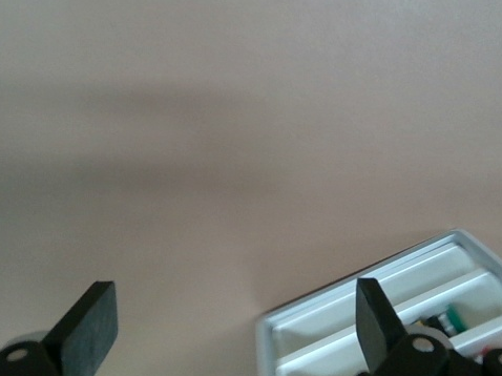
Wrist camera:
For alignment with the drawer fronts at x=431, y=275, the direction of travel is right.
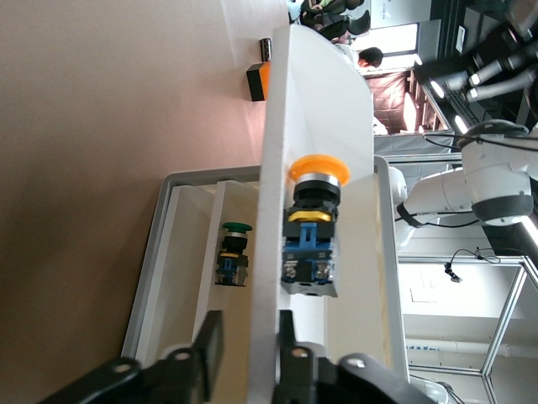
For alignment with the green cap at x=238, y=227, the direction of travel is left.
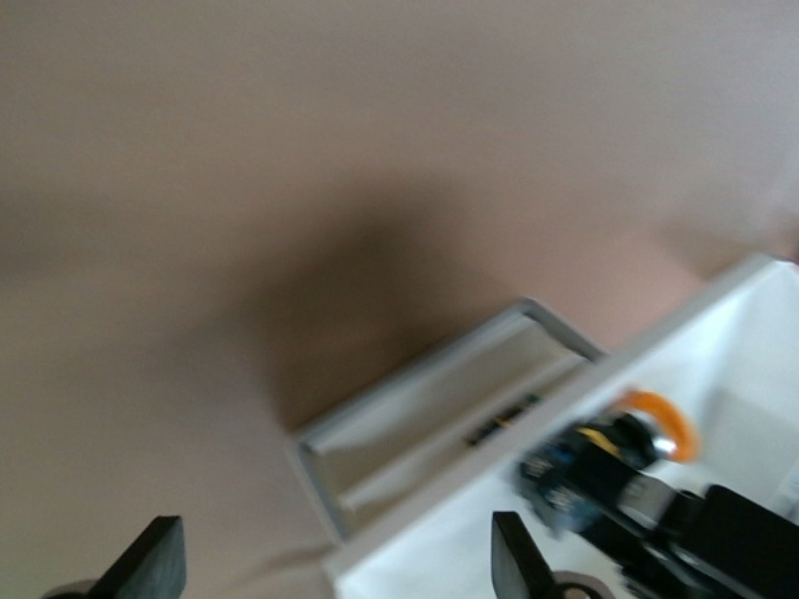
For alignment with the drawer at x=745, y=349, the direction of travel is right.
